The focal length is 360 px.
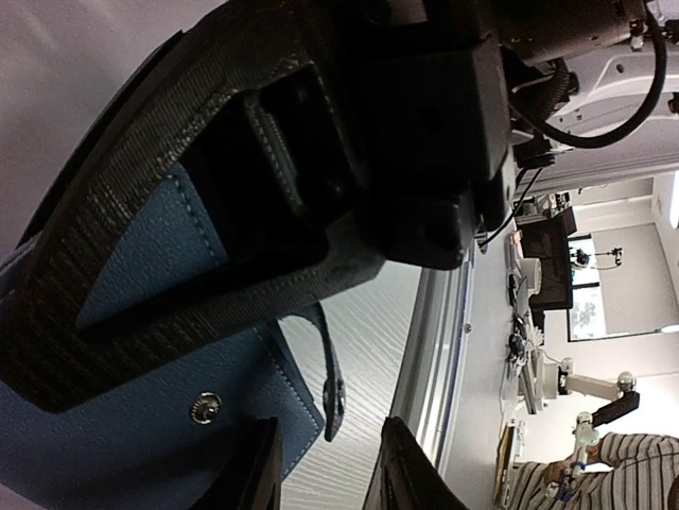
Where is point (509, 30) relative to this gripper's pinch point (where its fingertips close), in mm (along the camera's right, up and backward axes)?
(60, 126, -2)

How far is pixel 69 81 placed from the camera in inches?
3.92

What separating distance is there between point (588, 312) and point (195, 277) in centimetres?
580.3

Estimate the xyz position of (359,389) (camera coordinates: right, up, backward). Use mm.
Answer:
(19, -93, -226)

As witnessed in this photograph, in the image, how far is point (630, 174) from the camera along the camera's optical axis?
0.580 m

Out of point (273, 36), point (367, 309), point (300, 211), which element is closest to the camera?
point (273, 36)

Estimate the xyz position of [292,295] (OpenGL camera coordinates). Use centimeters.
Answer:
(-0.7, -0.9, -7.2)

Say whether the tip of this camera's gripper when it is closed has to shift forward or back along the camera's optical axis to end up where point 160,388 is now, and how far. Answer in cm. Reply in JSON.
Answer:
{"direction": "back", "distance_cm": 2.6}

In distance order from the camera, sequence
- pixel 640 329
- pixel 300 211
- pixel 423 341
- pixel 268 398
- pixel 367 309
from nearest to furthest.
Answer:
pixel 300 211 < pixel 268 398 < pixel 367 309 < pixel 423 341 < pixel 640 329

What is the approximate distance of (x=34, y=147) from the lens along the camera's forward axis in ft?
0.294

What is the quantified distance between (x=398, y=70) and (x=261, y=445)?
86mm

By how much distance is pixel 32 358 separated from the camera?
0.042 meters

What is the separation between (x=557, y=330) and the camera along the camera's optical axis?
14.786 feet

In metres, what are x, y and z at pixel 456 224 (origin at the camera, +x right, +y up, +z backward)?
(0.026, 0.005, -0.072)

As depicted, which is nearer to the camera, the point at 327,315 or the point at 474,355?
the point at 327,315

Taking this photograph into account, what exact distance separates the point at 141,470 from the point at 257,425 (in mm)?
32

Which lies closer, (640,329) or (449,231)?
(449,231)

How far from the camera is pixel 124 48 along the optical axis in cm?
11.8

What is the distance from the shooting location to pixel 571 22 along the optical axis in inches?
3.23

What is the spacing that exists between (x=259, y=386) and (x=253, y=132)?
64 millimetres

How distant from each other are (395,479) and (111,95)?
158mm

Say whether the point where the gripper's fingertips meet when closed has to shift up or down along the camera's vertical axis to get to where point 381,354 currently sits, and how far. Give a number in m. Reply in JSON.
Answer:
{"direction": "down", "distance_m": 0.023}

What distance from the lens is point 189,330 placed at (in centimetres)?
6.0

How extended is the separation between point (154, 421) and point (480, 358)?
45.9 centimetres

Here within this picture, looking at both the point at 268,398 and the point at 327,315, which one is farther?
the point at 327,315

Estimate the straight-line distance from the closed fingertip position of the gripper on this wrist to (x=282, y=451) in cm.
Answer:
1.7

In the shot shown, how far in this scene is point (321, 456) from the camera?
0.613 ft
